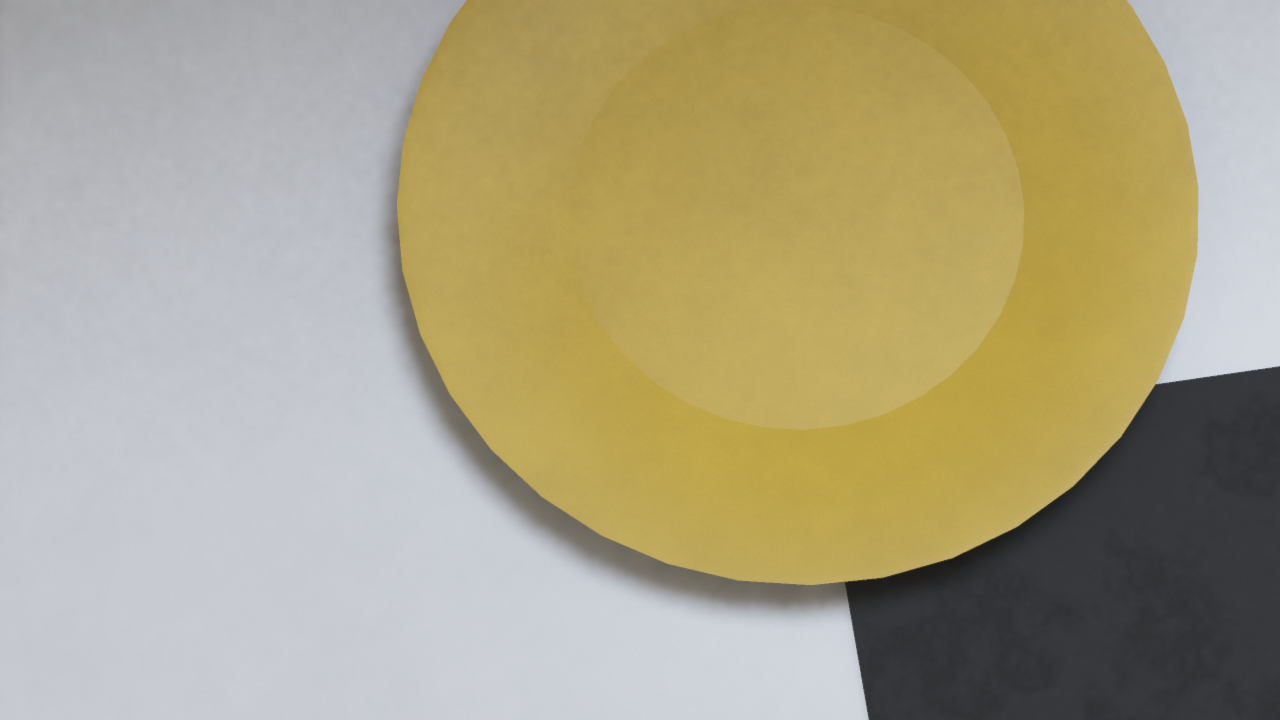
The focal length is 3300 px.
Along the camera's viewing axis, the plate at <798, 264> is 40.9 inches out.
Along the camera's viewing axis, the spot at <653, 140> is 41.5 inches out.
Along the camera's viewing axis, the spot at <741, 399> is 40.4 inches out.
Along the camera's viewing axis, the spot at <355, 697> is 39.4 inches out.
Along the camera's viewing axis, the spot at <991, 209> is 41.1 inches out.
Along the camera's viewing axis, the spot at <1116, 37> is 41.3 inches out.
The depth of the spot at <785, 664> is 39.5 inches.
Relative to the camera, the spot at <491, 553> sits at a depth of 40.0 inches.
